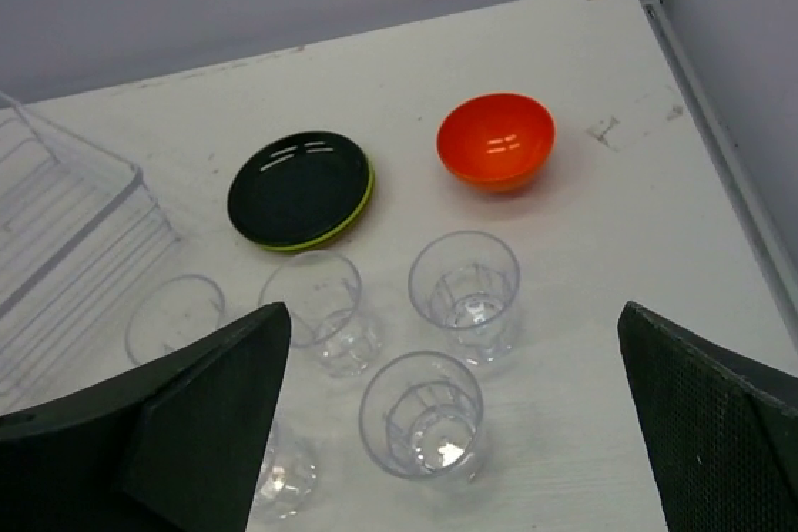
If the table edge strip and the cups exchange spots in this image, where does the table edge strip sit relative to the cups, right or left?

left

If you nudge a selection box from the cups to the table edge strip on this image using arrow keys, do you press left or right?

right

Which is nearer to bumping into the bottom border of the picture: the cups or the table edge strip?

the cups

